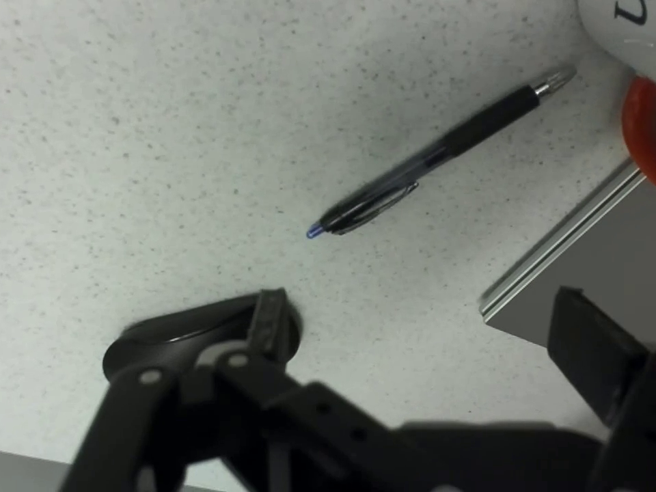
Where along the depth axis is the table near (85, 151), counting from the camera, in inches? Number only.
8.5
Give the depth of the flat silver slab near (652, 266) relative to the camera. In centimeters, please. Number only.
28.2
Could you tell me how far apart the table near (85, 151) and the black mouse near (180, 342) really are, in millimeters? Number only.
114
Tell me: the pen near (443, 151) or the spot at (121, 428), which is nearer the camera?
spot at (121, 428)
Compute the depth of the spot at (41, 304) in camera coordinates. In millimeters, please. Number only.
271
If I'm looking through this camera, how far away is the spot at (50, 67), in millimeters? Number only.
193
